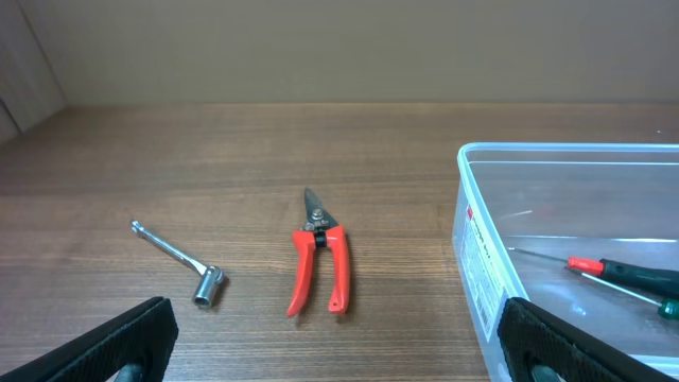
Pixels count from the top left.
Q1. If the two objects were actually the same size, which would look smaller in the image, the red pliers at (x=321, y=232) or the printed label at (x=486, y=288)?
A1. the red pliers

Q2. If the camera moved only as far as the red pliers at (x=321, y=232) is away, would it still fall short of the printed label at (x=486, y=288)?
A2. no

Q3. Starting above the red pliers at (x=321, y=232), does the gripper need to move right in the image to reach the printed label at (x=486, y=288)?
A3. yes

Q4. Seen from the wrist camera, if the arm fetches the printed label at (x=486, y=288) and brings it back to the gripper's starting point, is the trip back a move to the left?
A4. yes

